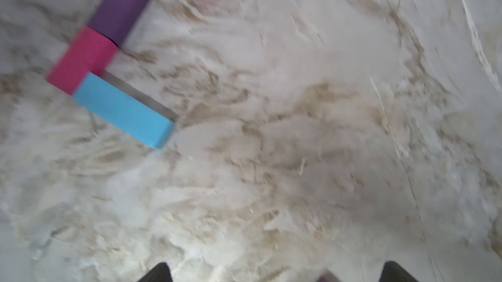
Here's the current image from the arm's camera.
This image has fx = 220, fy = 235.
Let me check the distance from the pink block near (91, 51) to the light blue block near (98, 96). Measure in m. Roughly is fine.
0.04 metres
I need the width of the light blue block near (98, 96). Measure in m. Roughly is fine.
0.03 metres
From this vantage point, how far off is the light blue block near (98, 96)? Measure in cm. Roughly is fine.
20 centimetres
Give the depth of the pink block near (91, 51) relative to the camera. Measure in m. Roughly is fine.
0.20 metres
